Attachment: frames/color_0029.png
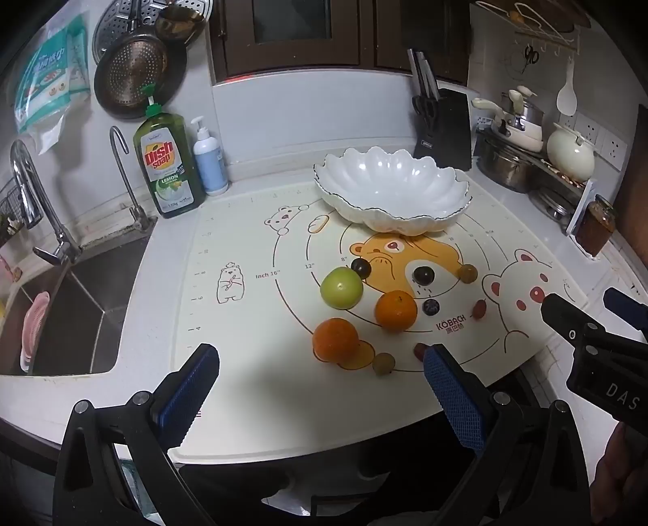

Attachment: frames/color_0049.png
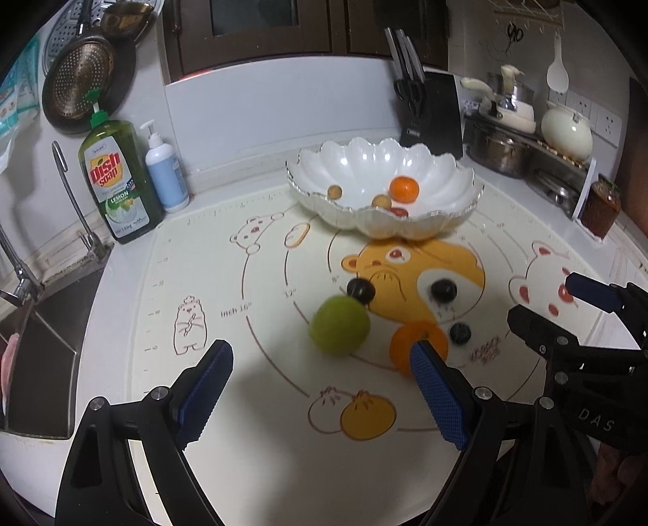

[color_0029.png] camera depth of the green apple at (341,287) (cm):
27
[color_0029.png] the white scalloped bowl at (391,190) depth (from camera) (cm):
48
